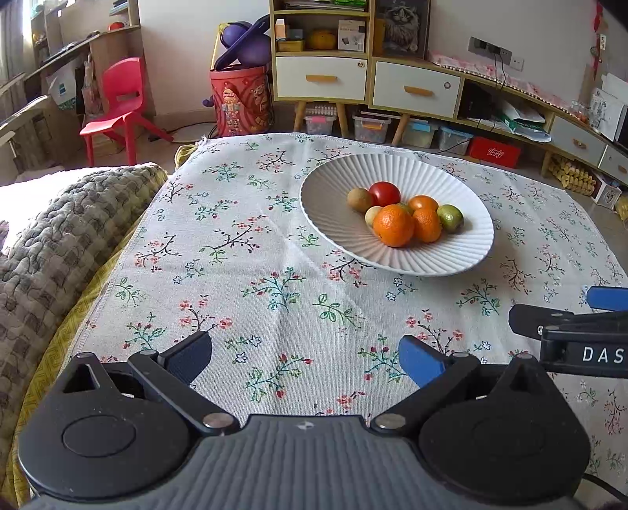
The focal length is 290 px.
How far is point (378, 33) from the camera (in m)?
0.884
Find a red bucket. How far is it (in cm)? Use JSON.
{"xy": [238, 100], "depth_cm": 106.3}
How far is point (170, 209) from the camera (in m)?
0.328
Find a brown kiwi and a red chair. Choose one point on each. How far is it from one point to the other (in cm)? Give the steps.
Brown kiwi: at (359, 199), depth ~ 30.1 cm
Red chair: at (117, 102), depth ~ 103.1 cm
Difference in the image plane ~ 121.6 cm
Depth difference = 103.1 - 30.1 = 73.0 cm
Distance = sqrt(difference in the image plane**2 + depth difference**2) = sqrt(121.6**2 + 73.0**2) = 141.8 cm
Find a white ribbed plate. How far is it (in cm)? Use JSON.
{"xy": [345, 231], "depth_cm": 27.5}
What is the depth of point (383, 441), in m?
0.054
